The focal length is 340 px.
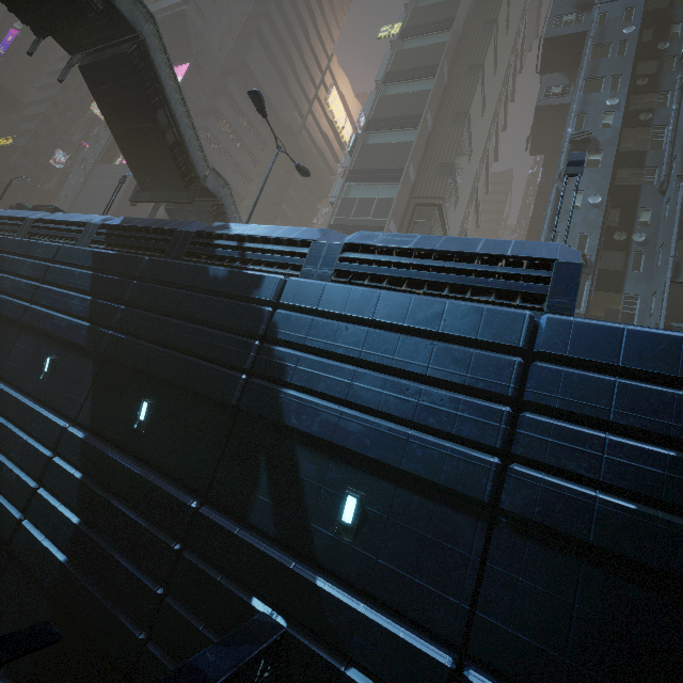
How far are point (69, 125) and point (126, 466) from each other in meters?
61.3

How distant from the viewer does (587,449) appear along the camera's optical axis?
5.49 metres

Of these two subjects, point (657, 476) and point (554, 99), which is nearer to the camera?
point (657, 476)

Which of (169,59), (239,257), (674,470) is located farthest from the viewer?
(169,59)

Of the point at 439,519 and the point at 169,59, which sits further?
the point at 169,59

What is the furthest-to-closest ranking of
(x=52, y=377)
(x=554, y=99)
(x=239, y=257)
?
(x=554, y=99) → (x=52, y=377) → (x=239, y=257)

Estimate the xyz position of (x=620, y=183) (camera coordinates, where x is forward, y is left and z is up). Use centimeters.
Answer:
(2180, -1781, 1012)

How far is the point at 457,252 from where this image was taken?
8.02 m

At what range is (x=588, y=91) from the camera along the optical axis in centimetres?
2300

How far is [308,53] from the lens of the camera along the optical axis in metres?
50.8

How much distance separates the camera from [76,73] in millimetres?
52500

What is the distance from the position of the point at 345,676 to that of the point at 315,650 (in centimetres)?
63

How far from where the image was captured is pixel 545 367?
6086 mm

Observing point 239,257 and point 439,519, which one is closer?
point 439,519

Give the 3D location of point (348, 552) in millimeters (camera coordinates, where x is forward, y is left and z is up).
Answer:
(6578, -134, -4060)

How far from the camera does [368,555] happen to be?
6422mm

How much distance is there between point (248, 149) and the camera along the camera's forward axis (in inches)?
1816

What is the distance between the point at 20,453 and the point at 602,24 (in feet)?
135

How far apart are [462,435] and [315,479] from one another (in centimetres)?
320

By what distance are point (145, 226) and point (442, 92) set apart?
3380 cm

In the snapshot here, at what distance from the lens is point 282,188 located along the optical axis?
56312 mm

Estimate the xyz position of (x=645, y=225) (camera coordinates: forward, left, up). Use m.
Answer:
(20.50, -18.23, 6.95)

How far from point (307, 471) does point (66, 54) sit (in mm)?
80070
